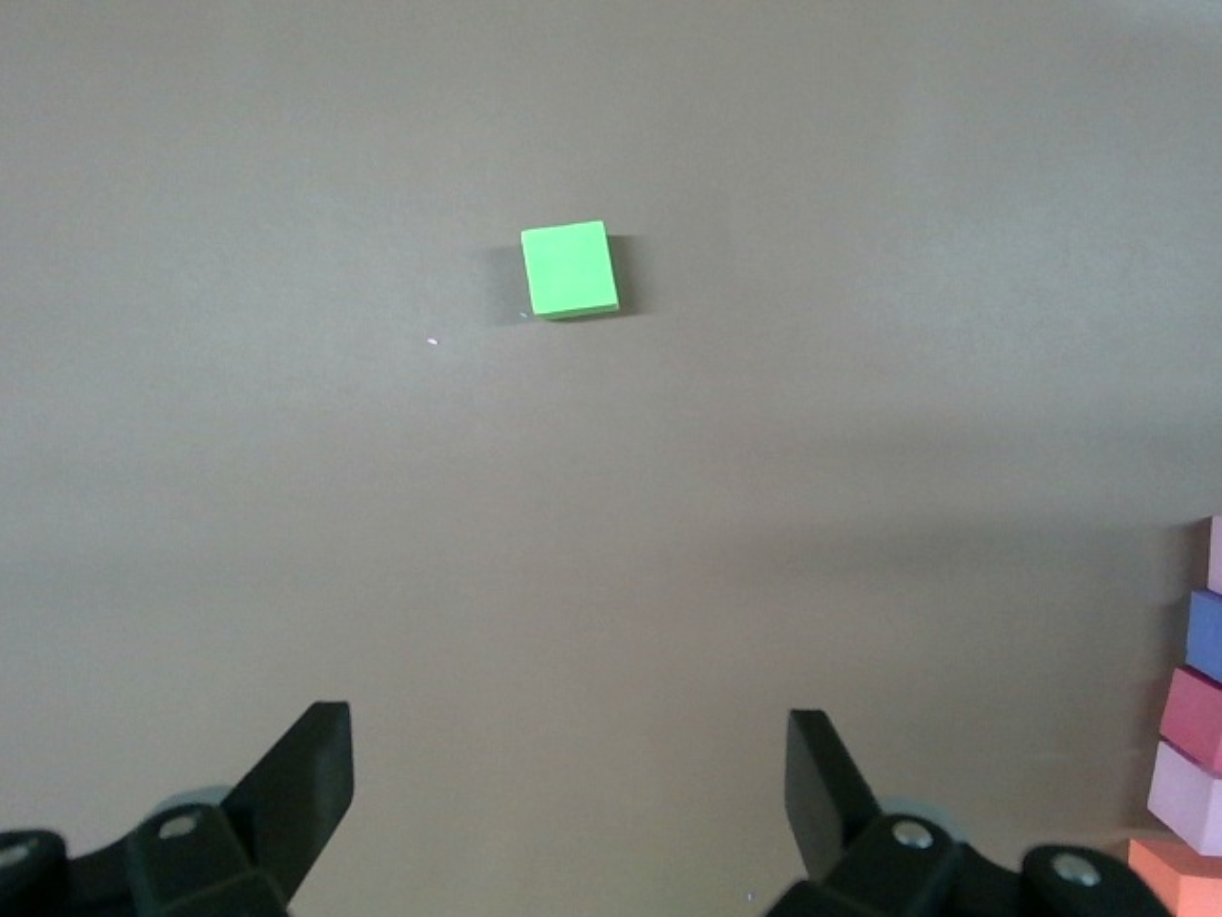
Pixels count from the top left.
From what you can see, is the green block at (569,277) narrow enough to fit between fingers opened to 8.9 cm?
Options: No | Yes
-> Yes
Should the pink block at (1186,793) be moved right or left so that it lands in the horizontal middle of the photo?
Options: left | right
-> left
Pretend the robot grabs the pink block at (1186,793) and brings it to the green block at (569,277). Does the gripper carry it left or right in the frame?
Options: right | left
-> left
